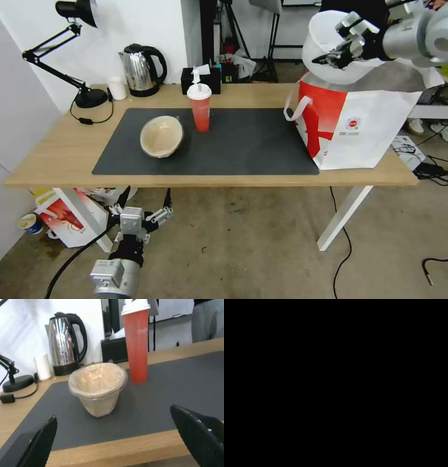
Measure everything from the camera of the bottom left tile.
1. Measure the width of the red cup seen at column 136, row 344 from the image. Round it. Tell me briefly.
7 centimeters, roughly.
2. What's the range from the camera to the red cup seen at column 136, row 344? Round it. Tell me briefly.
Looks like 43 centimeters.
